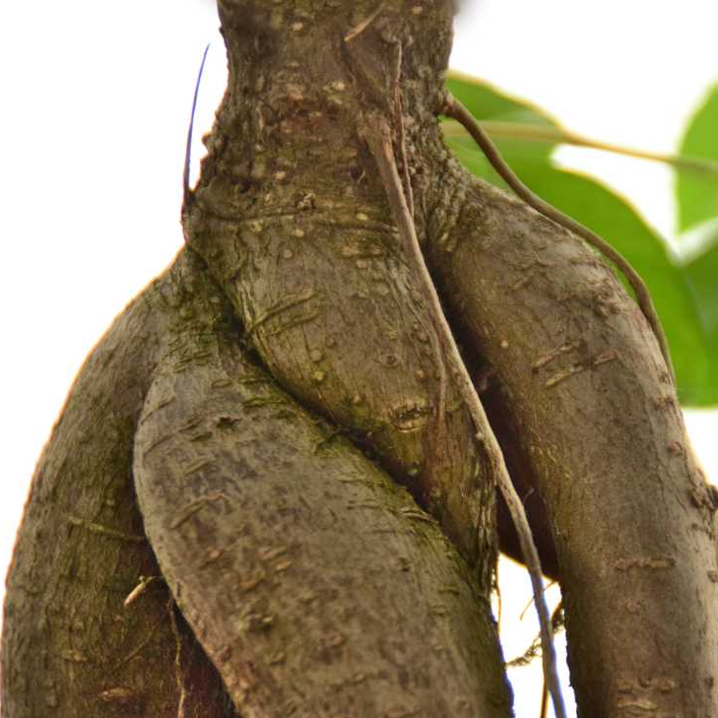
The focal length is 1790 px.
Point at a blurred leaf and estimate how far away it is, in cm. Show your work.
Position in the image: (590, 215)
Edges: (455, 76), (705, 366)
Span in pixels = √((705 - 455)² + (366 - 76)²) = 383 px
Actual span ≈ 5.4 cm
Distance from the camera = focal length · actual span / span in pixels = 1790 · 5.4 / 383 = 25.2 cm
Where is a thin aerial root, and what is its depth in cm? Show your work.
Position in the image: (563, 223)
Edges: (448, 97), (673, 376)
Span in pixels = √((673 - 448)² + (376 - 97)²) = 358 px
Actual span ≈ 4.0 cm
Distance from the camera = focal length · actual span / span in pixels = 1790 · 4.0 / 358 = 20.0 cm
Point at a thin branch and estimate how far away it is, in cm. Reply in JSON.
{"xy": [632, 153], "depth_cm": 23.4}
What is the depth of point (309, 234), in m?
0.192
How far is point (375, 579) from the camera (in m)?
0.179
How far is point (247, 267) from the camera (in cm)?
19.2
